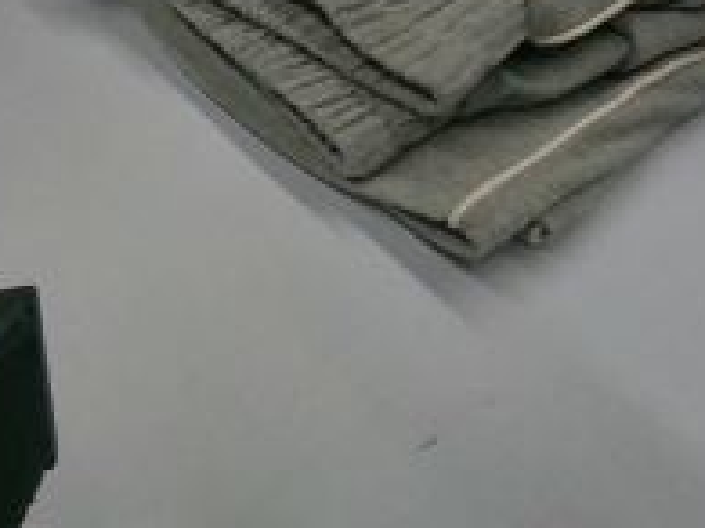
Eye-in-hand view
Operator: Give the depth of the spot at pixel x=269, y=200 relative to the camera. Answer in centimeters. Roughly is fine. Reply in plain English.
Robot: 23 centimeters, roughly.
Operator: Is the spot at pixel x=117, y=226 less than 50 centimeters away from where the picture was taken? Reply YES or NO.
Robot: YES
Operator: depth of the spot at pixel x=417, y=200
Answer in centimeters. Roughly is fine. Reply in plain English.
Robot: 21 centimeters, roughly.
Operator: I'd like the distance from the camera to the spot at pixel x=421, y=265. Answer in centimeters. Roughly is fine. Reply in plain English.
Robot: Roughly 22 centimeters.
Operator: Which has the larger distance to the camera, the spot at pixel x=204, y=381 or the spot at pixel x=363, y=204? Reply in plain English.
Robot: the spot at pixel x=363, y=204
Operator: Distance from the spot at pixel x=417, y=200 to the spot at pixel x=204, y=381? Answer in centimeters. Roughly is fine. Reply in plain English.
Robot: Around 7 centimeters, point to point.
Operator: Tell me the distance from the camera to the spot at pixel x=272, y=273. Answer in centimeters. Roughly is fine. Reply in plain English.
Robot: About 22 centimeters from the camera.
